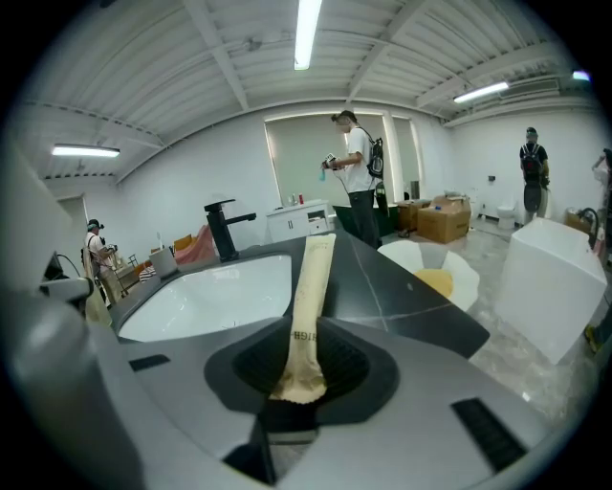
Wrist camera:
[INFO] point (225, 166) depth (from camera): 2296mm
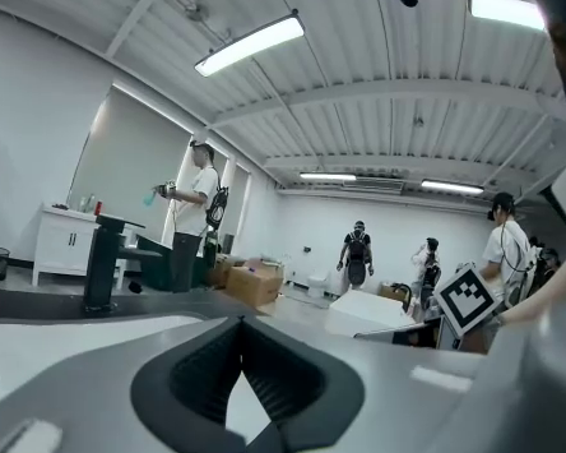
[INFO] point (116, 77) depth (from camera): 1537mm
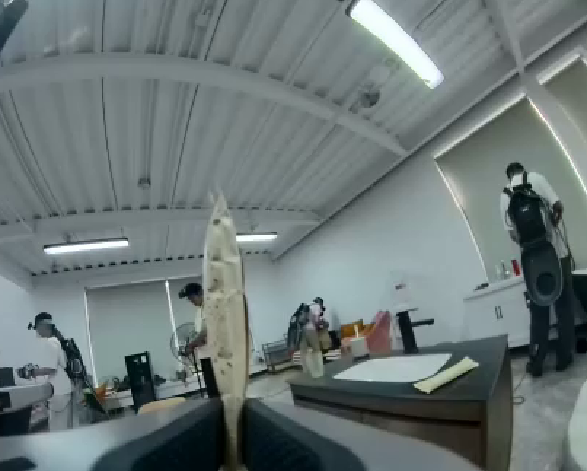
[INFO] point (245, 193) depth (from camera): 3163mm
